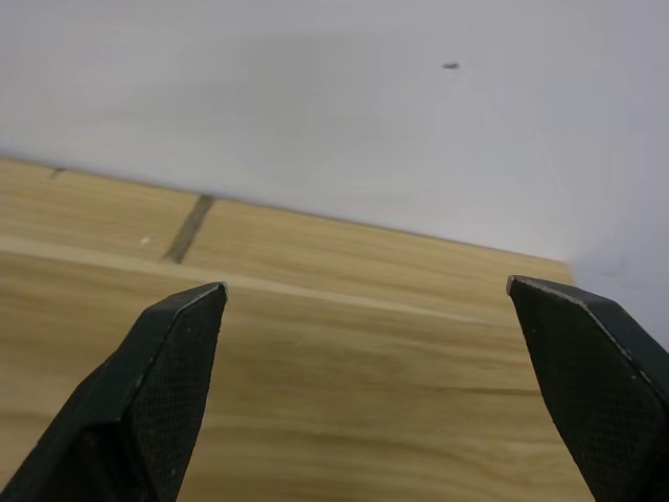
Operator: does pixel (256,199) exceed 360 millimetres in distance from the camera
Return a boolean.
Robot: False
Operator: What distance separates pixel (174,328) from the camera?
Robot: The depth is 71 millimetres.
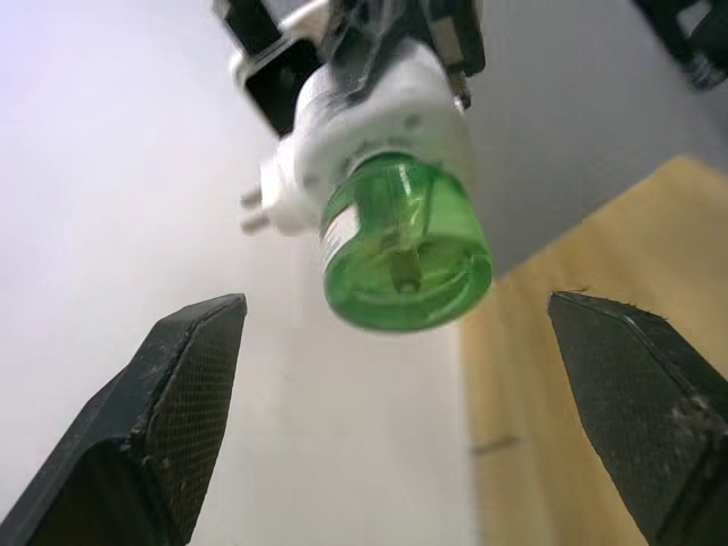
Operator: does pixel (143,523) exceed 38 millimetres in distance from the camera
Return a boolean.
Robot: True
Operator: What distance separates pixel (683,464) from the camera?
Robot: The depth is 62 millimetres.
